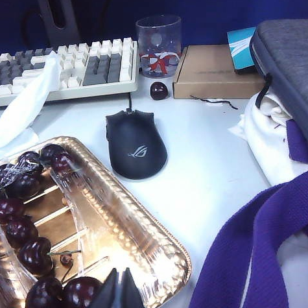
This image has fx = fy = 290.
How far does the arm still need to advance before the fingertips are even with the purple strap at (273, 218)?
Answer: Approx. 9.7 cm
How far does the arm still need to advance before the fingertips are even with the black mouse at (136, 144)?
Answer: Approx. 21.3 cm
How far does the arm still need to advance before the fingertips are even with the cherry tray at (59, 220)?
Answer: Approx. 14.1 cm
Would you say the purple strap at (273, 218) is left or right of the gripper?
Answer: Right
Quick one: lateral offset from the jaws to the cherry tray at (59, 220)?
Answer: 7.7 cm to the left
